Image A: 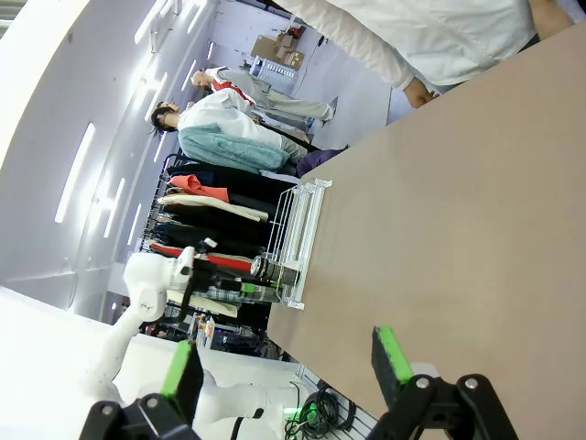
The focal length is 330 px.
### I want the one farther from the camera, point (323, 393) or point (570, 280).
point (323, 393)

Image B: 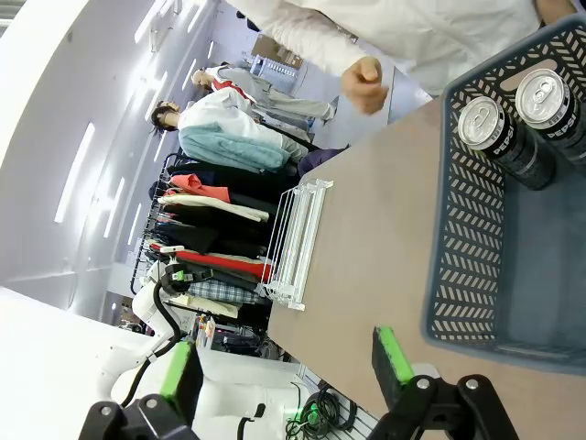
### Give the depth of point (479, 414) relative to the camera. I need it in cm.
7.7 centimetres

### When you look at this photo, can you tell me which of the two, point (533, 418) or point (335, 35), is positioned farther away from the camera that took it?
point (335, 35)

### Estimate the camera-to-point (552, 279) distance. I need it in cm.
27.9 centimetres

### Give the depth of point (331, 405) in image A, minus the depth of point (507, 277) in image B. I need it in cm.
40.1 centimetres

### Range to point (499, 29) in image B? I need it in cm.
39.3 centimetres

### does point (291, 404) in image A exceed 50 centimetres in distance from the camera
yes

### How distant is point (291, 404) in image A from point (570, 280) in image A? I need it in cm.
81.4 centimetres

